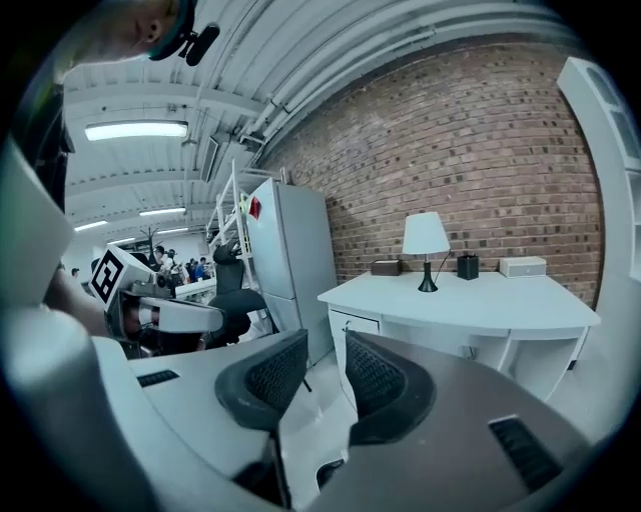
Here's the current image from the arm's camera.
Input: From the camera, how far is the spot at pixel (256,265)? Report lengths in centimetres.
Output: 126 cm
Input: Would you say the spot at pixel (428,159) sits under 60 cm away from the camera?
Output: no
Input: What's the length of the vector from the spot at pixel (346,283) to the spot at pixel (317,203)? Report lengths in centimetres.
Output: 72 cm
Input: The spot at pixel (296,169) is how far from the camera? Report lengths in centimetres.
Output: 160 cm
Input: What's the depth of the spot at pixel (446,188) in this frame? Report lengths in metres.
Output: 0.75 m
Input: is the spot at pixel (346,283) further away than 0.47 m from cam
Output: yes
